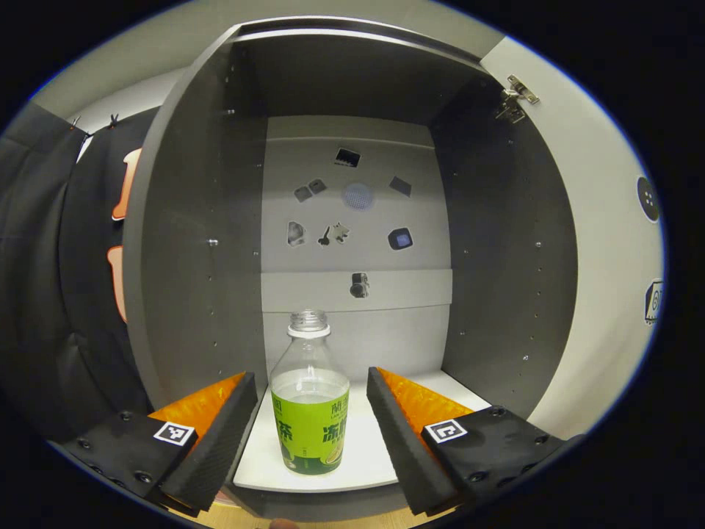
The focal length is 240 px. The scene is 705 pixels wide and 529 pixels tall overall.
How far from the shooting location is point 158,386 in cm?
8.1

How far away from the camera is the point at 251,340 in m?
0.278

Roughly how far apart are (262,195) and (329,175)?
12.7cm

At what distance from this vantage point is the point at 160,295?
0.100 meters

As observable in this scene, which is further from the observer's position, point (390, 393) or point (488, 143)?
point (488, 143)

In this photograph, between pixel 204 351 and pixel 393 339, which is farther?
pixel 393 339

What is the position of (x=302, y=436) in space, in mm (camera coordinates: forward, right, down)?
(127, -29, 146)

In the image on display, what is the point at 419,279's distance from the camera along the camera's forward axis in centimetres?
40.0

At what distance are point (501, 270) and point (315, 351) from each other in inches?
11.04

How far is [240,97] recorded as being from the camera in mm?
200

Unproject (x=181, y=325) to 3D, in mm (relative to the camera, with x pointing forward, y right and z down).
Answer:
(120, -111, 47)

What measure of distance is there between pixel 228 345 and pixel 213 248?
111 mm

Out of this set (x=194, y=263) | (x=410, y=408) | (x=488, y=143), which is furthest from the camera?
(x=488, y=143)

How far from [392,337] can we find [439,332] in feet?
0.320

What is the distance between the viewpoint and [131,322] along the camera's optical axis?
0.079 m

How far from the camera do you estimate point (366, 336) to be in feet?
1.247

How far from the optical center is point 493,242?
30.3 cm

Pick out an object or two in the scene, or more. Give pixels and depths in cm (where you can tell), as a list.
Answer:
- white shelf (370,448)
- bottle (310,400): 13.0 cm
- metal hinge (513,99)
- cabinet (208,220): 17.0 cm
